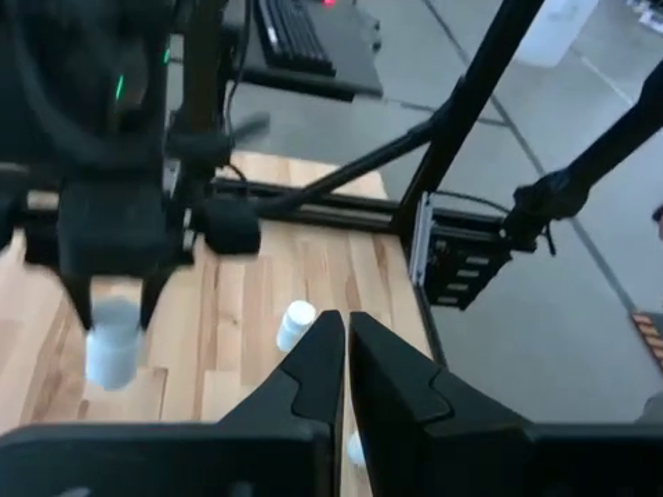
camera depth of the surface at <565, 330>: 2.05 m
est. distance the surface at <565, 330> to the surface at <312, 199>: 1.72 m
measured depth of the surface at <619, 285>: 2.39 m
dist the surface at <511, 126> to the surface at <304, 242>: 2.97 m
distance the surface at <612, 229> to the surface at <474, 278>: 2.30 m
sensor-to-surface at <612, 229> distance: 2.76 m
